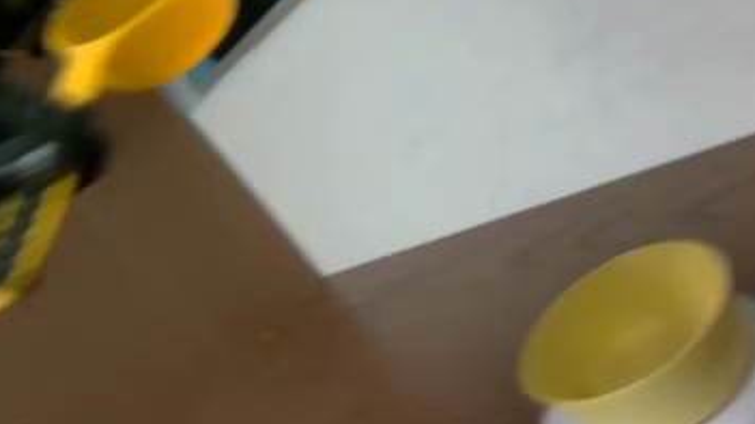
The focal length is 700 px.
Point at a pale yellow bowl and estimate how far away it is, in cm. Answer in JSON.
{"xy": [637, 349], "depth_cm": 39.7}
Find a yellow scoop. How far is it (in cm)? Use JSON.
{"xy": [140, 24], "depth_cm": 22.2}
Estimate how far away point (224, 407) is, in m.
0.951
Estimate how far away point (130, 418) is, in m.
0.943
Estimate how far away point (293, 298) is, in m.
1.146
